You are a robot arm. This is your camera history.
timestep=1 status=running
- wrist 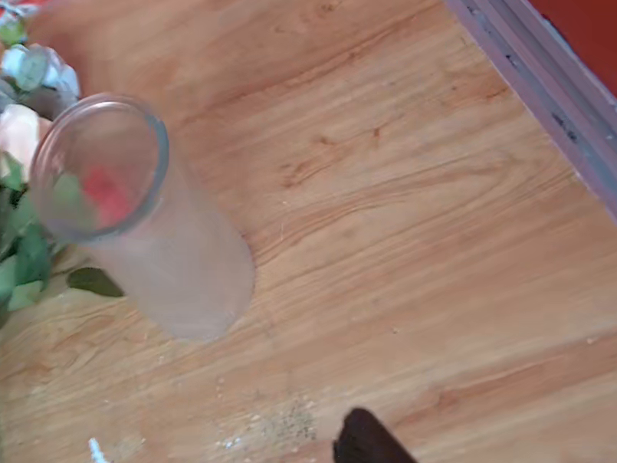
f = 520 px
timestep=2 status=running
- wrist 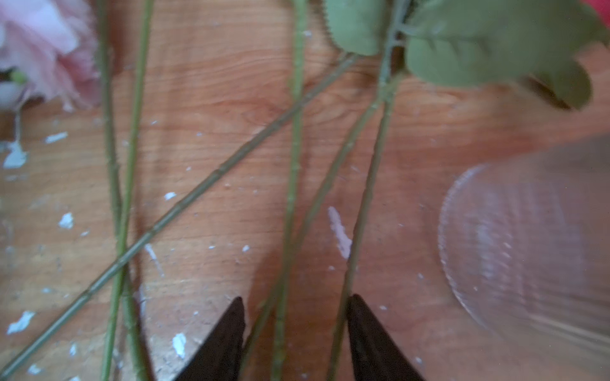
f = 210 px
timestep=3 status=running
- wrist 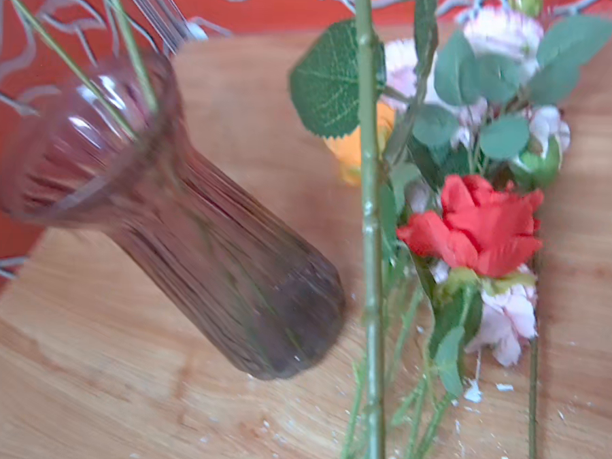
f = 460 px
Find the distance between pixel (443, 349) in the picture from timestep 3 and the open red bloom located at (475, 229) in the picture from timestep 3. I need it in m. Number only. 0.072
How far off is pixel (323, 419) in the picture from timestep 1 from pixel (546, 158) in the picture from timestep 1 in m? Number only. 0.230
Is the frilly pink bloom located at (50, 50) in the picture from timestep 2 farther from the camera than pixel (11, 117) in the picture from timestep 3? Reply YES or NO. NO
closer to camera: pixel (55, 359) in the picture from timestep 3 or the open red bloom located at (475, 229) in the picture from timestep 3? open red bloom located at (475, 229) in the picture from timestep 3
